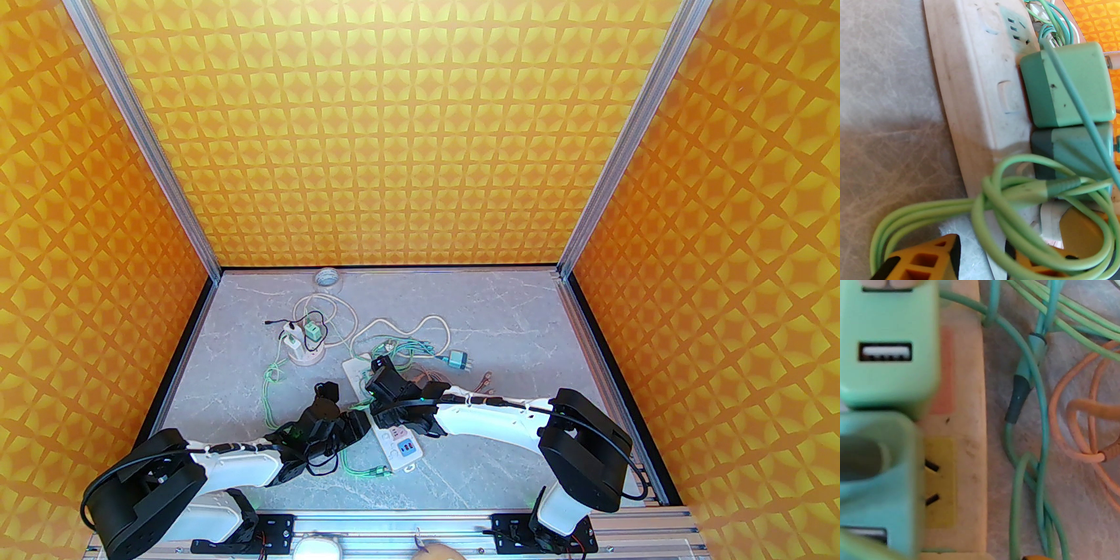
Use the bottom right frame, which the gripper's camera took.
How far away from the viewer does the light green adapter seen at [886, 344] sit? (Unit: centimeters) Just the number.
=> 7.0
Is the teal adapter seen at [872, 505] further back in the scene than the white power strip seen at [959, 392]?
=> No
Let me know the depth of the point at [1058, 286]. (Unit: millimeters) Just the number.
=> 135
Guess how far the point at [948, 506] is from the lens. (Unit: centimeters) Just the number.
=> 11.3
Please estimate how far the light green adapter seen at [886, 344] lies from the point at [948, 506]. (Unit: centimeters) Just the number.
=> 6.6
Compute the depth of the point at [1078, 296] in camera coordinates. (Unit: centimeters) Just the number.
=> 16.4
